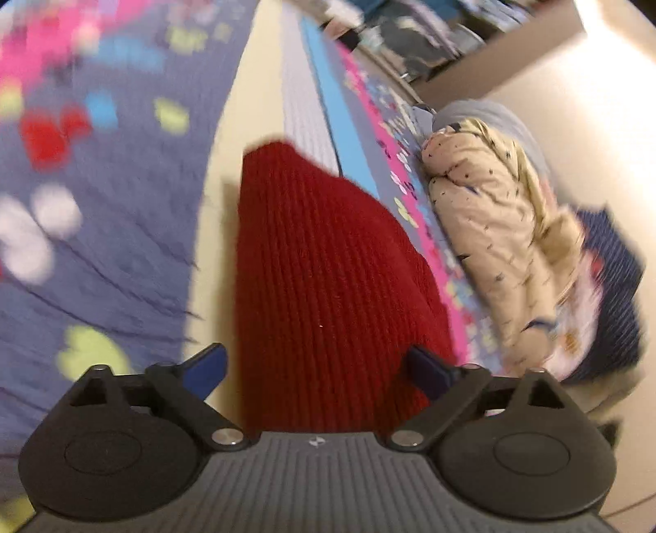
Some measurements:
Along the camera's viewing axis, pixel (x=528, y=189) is 70 cm out.
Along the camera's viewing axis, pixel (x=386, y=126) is 88 cm out.
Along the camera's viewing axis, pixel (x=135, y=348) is 15 cm out.
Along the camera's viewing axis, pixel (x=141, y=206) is 19 cm out.
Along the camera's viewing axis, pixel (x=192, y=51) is 32 cm out.
